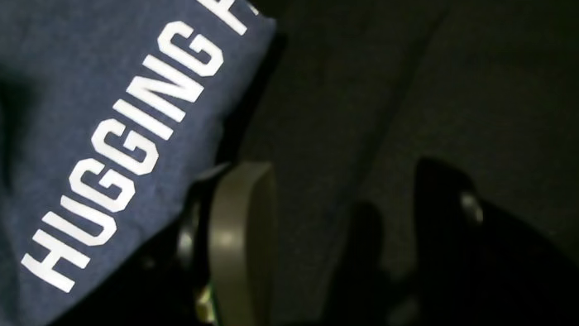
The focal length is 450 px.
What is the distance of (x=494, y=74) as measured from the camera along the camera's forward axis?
0.927ft

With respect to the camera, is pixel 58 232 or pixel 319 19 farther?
pixel 319 19

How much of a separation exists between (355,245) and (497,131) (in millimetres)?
113

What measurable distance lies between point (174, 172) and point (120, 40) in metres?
0.07

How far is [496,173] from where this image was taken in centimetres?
26.3

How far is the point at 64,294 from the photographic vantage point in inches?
8.56

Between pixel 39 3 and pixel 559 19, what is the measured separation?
309mm

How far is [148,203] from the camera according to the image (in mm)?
226

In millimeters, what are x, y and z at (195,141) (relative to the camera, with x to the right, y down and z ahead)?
(-45, -10, 232)

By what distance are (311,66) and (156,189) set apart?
13.2 centimetres

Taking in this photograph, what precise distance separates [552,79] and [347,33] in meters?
0.14

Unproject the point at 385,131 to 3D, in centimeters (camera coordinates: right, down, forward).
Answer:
(6.0, -1.9, 28.1)

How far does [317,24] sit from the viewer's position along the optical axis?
310 mm

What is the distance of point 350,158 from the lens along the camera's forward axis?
27.9 cm

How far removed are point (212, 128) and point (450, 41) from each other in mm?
166

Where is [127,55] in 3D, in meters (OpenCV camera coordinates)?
(-0.079, -0.052, 0.239)

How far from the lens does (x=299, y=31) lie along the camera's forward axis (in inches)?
12.22

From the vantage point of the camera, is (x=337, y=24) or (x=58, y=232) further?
(x=337, y=24)

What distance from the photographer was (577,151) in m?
0.26

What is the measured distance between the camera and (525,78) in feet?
0.92
